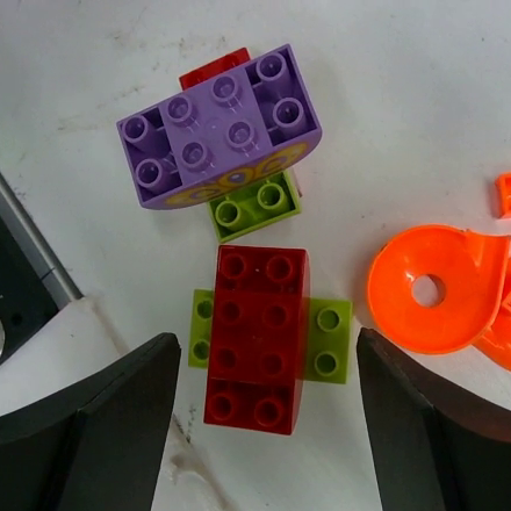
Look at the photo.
[request] A tray lid slides in from the camera's right side. Which is hidden first: the lime-green brick located at [270, 200] or the round translucent orange lego located at [465, 261]?
[reply] the round translucent orange lego
[request] If x increases rightward in the image, is the image x of the round translucent orange lego located at [465, 261] minus the image x of the purple brick located at [243, 124] negative or positive?
[reply] positive
